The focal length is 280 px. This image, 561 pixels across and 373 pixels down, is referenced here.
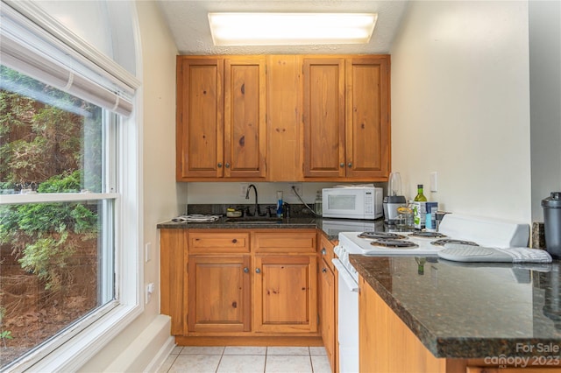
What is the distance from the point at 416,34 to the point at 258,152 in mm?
1476

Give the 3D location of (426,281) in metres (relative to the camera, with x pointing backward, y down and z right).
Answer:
(-0.66, 0.23, 0.35)

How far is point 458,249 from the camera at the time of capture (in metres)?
0.90

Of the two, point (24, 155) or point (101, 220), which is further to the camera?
point (101, 220)

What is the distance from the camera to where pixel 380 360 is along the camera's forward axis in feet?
2.54

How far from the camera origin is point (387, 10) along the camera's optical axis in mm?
2154

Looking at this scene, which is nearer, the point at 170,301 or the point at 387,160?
the point at 170,301

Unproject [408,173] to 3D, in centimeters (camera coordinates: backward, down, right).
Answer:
(-212, -10, 97)

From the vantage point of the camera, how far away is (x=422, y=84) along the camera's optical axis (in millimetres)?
1855

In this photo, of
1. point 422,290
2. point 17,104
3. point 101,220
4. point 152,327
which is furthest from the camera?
point 152,327

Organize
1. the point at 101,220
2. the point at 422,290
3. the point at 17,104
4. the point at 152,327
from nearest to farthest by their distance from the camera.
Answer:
the point at 422,290, the point at 17,104, the point at 101,220, the point at 152,327

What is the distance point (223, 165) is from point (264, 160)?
0.37m

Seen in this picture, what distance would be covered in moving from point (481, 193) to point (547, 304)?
87cm

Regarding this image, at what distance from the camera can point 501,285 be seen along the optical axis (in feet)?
2.05

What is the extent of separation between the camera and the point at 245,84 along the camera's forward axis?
246cm

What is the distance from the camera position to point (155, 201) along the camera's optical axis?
79.1 inches

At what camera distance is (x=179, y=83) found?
2443mm

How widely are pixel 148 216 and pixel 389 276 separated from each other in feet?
5.45

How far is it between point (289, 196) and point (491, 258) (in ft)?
6.57

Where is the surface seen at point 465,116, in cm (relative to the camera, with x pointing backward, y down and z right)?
(-137, -35, 91)

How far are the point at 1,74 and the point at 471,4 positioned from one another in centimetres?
197

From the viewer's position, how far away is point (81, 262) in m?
1.38

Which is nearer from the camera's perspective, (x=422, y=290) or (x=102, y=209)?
(x=422, y=290)
